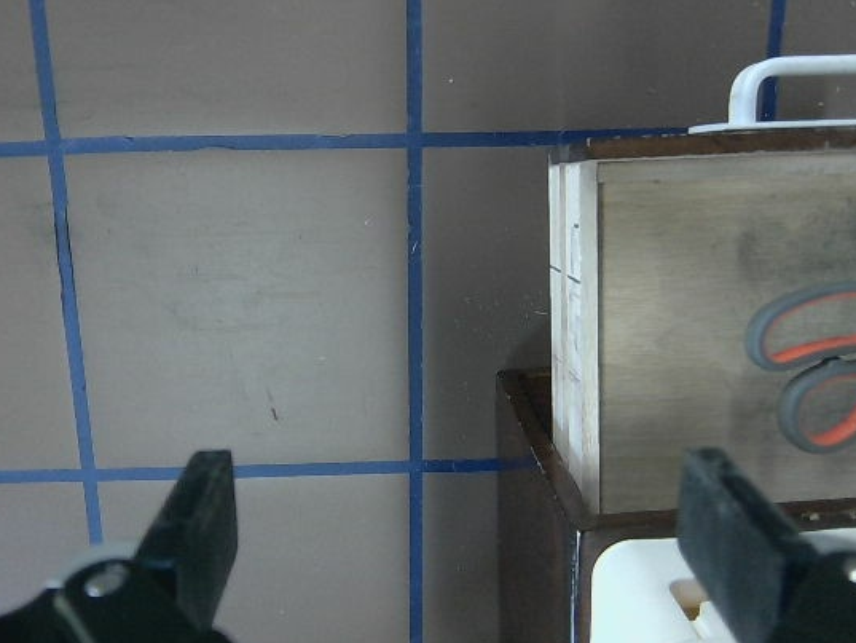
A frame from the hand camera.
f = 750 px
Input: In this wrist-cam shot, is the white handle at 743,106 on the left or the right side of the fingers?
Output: Right, I think.
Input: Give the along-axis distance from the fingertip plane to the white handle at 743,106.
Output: About 21.4 cm.
